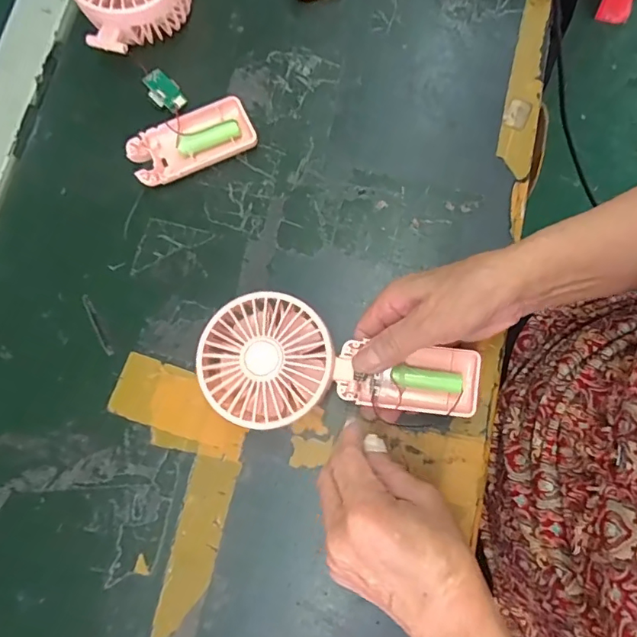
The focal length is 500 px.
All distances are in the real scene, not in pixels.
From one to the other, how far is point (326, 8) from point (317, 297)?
261 millimetres

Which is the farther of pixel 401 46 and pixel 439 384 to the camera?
pixel 401 46

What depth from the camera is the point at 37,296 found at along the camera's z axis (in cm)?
40.7

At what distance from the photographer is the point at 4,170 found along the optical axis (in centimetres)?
43.3

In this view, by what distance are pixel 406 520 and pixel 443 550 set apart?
2.4 cm

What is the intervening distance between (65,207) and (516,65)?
38.0 centimetres

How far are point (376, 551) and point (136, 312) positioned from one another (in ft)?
0.819

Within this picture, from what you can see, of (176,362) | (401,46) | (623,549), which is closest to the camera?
(623,549)

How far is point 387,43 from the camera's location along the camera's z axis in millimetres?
430

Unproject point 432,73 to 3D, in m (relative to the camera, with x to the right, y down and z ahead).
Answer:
(0.098, -0.205, 0.416)

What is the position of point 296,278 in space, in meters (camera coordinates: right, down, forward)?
(-0.014, -0.030, 0.389)

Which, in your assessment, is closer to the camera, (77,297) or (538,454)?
(538,454)

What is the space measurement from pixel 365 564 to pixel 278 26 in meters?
0.423

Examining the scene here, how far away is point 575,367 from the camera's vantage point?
1.186 ft

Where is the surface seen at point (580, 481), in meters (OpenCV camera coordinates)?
(0.168, 0.105, 0.301)

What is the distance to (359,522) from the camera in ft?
0.826

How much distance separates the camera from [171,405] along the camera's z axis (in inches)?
14.88

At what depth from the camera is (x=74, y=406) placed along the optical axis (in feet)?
1.269

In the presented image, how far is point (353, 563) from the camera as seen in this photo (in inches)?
10.22

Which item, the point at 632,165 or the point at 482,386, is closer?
the point at 482,386

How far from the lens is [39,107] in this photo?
0.444m

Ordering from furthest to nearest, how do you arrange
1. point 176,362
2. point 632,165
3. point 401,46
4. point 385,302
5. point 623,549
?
point 632,165
point 401,46
point 176,362
point 385,302
point 623,549

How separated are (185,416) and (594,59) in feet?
4.682
